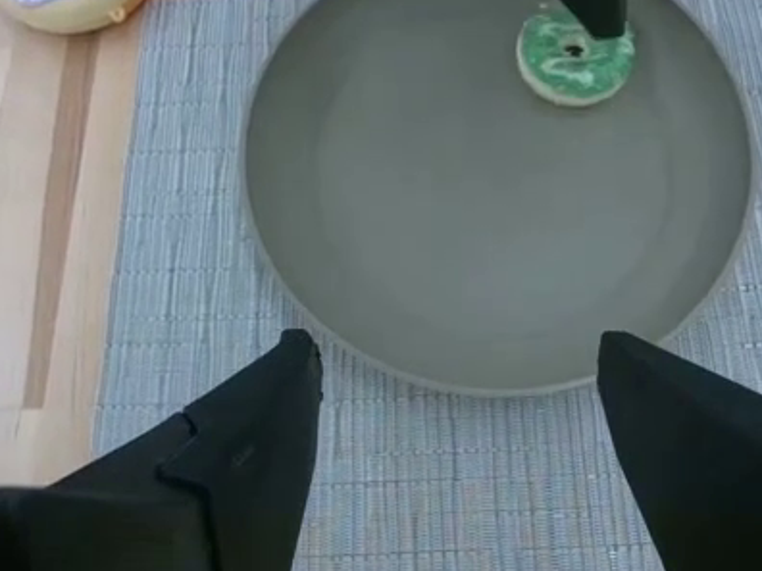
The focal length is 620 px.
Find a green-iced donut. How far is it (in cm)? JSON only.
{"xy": [574, 64], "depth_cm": 25.5}
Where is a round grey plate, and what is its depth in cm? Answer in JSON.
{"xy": [491, 223], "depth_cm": 25.3}
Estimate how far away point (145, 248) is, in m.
0.264
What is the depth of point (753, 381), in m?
0.234
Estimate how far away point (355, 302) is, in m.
0.239
